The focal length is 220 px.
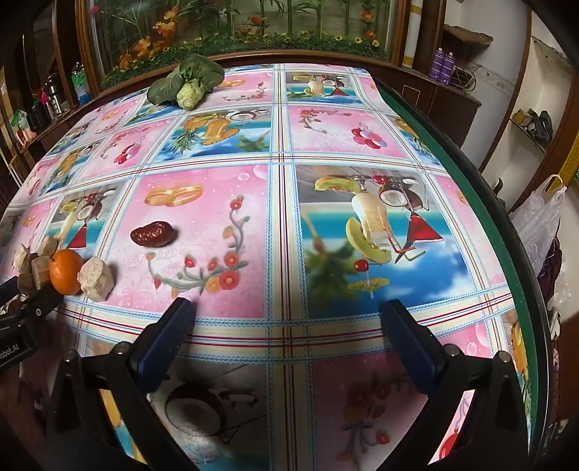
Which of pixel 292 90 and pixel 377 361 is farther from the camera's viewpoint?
pixel 292 90

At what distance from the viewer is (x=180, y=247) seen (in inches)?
5.21

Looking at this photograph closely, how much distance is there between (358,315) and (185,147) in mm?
220

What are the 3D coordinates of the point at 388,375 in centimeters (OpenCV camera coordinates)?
(5.1, 6.9, 8.9)

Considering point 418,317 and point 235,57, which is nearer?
point 418,317

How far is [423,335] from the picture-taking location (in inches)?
2.83

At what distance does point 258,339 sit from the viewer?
4.01 inches

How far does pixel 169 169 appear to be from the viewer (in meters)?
0.18

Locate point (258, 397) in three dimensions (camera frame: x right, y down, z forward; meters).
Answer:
(-0.013, 0.074, 0.084)

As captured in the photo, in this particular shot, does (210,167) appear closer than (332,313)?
No

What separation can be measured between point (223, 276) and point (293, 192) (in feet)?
0.26

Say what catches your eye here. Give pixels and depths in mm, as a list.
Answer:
- wrinkled date (153, 234): 123 mm

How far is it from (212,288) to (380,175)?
16.1 cm

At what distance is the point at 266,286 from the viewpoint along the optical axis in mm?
119

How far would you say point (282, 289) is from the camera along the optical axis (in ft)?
0.39

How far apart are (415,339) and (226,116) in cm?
29.4

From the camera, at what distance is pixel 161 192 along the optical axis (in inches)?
6.38

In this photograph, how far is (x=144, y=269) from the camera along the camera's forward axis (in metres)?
0.12
